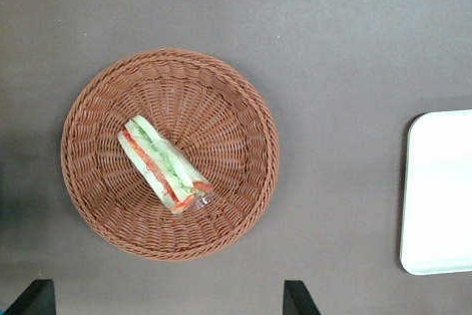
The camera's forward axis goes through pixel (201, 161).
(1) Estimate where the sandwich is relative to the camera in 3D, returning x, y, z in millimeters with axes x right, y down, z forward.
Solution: [-46, 4, 484]
